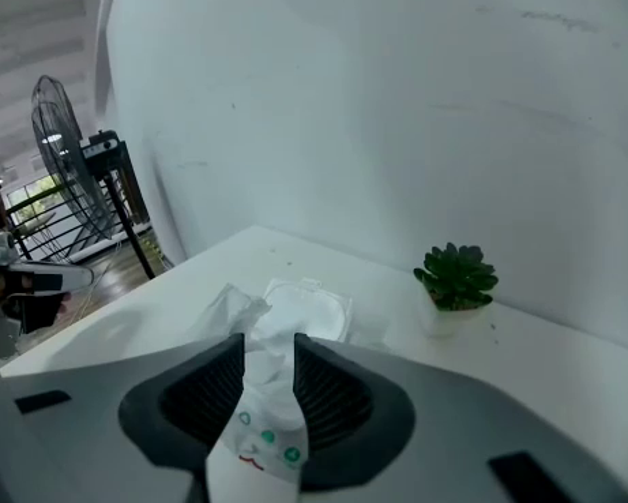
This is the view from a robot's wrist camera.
depth order the plant at [457, 278] vs the point at [406, 130] - farther: point at [406, 130]
depth order the point at [130, 75] vs the point at [457, 273] - farther: point at [130, 75]
depth order the point at [121, 104] vs the point at [323, 77] - farther: point at [121, 104]
the point at [393, 201] camera range (metres): 0.245
3D distance between the plant at [457, 278] and the point at [121, 104] (metres): 1.754
distance between the point at [393, 201] and the point at [406, 130] (metres): 0.083
